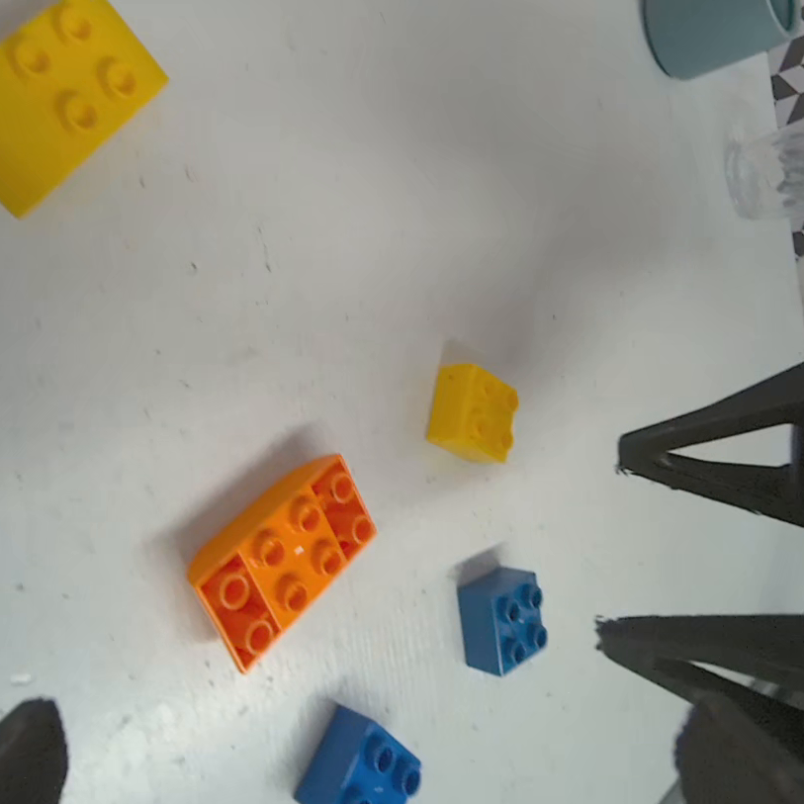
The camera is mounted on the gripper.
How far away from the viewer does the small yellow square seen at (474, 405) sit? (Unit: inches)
~10.9 inches
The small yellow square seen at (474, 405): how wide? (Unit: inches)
~1.4 inches
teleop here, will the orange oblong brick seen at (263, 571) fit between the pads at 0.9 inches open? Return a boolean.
false
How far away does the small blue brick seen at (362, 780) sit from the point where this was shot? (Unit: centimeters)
~22.5 centimeters
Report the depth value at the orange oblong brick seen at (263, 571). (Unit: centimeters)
~20.9 centimeters
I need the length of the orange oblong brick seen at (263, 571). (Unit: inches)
~2.5 inches
